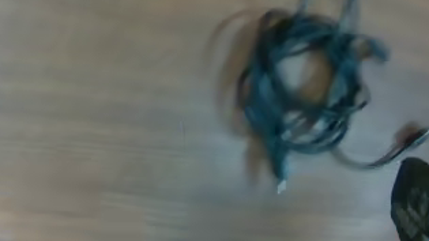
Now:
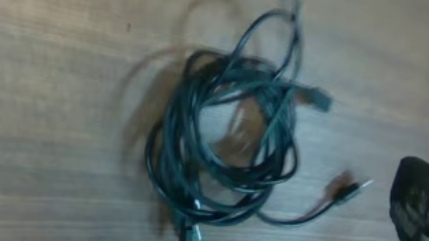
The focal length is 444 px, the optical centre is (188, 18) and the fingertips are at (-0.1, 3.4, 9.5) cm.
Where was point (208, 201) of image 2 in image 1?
[293, 135]
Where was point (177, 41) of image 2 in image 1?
[251, 4]
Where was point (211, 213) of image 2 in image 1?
[298, 144]
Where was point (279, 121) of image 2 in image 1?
[347, 67]
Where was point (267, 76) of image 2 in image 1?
[332, 28]
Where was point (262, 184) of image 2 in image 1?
[340, 115]
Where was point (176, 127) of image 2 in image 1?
[261, 72]
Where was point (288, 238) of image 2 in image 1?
[368, 180]
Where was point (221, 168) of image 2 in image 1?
[301, 108]
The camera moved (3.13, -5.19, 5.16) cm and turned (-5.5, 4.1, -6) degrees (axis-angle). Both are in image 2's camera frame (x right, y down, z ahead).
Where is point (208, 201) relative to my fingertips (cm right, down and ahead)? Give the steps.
In image 1: (293, 135)
Lens distortion: small
Corrected for the turn = (293, 135) rotated by (5.5, -4.1, 6) degrees = (248, 98)
Parallax in y = 98 − 201 = -103 px
Pixels from centre = 98 − 18 = 80 px
Depth = (focal length × move down − pixels from centre × move ahead) / parallax = (444 × (-5.19) − 80 × 5.16) / (-103) = (-2304.36 − 412.8) / (-103) = -2717.16 / (-103) = 26.4 cm
Right of the camera = (x − centre x) × depth / focal length = (208 − 188) × 26.4 / 444 = 1.2 cm
Down from the camera = (y − centre y) × depth / focal length = (201 − 18) × 26.4 / 444 = 10.9 cm
Offset = (right, down, depth) − fingertips = (1.2, 10.9, 26.4) − (-0.1, 3.4, 9.5) = (1.3, 7.5, 16.9) cm
Between the fingers? no
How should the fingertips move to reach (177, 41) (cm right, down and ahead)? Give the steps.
In image 1: (251, 4)
Lens distortion: small
Corrected for the turn = (251, 4) rotated by (5.5, -4.1, 6) degrees = (223, -34)
Parallax in y = -34 − 41 = -75 px
Pixels from centre = -34 − 18 = -52 px
Depth = (focal length × move down − pixels from centre × move ahead) / parallax = (444 × (-5.19) − (-52) × 5.16) / (-75) = (-2304.36 − (-268.32)) / (-75) = -2036.04 / (-75) = 27.1 cm
Right of the camera = (x − centre x) × depth / focal length = (177 − 188) × 27.1 / 444 = -0.7 cm
Down from the camera = (y − centre y) × depth / focal length = (41 − 18) × 27.1 / 444 = 1.4 cm
Offset = (right, down, depth) − fingertips = (-0.7, 1.4, 27.1) − (-0.1, 3.4, 9.5) = (-0.6, -2.0, 17.6) cm
Between the fingers? no
